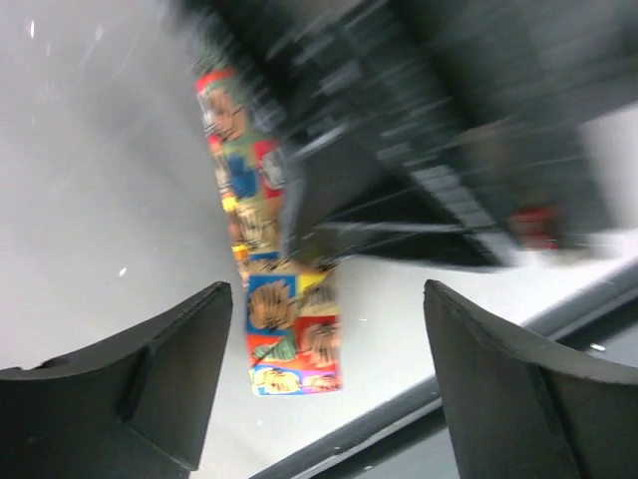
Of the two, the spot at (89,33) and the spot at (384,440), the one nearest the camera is the spot at (89,33).
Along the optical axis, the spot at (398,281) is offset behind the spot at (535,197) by 0.119 m.
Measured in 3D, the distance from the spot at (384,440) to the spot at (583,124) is 0.229 m.
